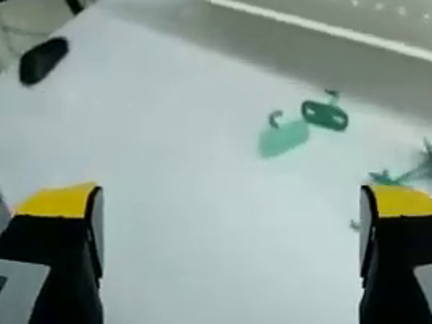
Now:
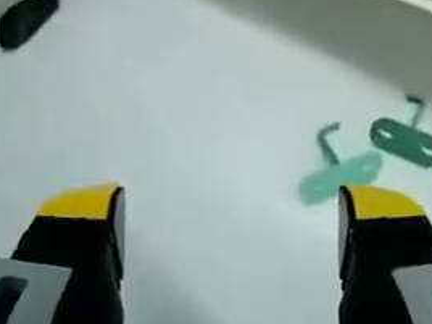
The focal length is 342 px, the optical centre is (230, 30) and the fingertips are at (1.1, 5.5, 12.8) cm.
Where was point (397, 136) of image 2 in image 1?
[318, 112]
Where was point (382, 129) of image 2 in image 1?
[308, 108]
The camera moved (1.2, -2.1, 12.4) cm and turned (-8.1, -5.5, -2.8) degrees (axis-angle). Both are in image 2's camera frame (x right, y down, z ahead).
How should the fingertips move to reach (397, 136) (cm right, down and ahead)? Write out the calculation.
Match in image 1: (318, 112)
Lens distortion: too large to triangulate
Depth ≈ 16.3 cm
Right of the camera ≈ 9.0 cm
Down from the camera ≈ 5.7 cm
From the fingertips = (right, down, depth) - fingertips = (9.0, 5.7, 16.3) - (1.1, 5.5, 12.8) = (7.9, 0.2, 3.5) cm
If I closed now, would that point be between the fingertips? no
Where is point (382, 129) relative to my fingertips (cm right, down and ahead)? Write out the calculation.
Match in image 1: (308, 108)
Lens distortion: large, but it has little effect on this depth
With the camera's turn undone = (308, 108) rotated by (8.1, 5.5, 2.8) degrees = (338, 64)
Parallax in y = 64 - 129 = -65 px
Pixels from centre = 64 - 30 = 34 px
Depth = (focal length × move down - pixels from centre × move ahead) / parallax = (342 × (-2.1) - 34 × 12.4) / (-65) = (-718.2 - 421.6) / (-65) = -1139.8 / (-65) = 17.5 cm
Right of the camera ≈ 8.7 cm
Down from the camera ≈ 5.7 cm
From the fingertips = (right, down, depth) - fingertips = (8.7, 5.7, 17.5) - (1.1, 5.5, 12.8) = (7.6, 0.2, 4.7) cm
If I closed now, would that point be between the fingertips? no
